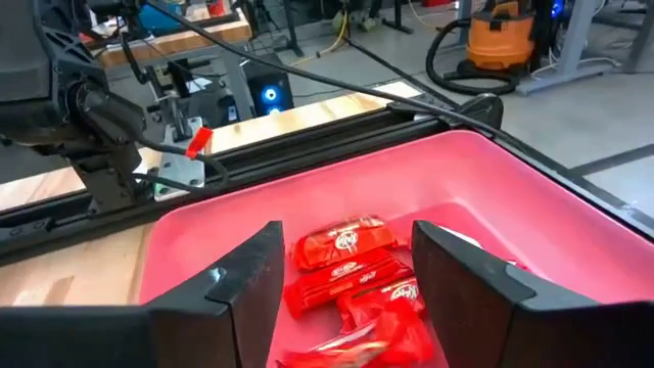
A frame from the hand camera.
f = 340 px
how far to the red candy at (362, 302) from the fingertips
[A] 21 mm
[B] 118 mm
[C] 67 mm
[D] 38 mm
-> B
In this picture, the red sweet at (360, 234) is left of the gripper or right?
[A] left
[B] right
-> B
Determine if the end effector, advanced 50 mm along its pointing direction, would still be short of the red sweet at (360, 234).
[A] No
[B] Yes
-> B
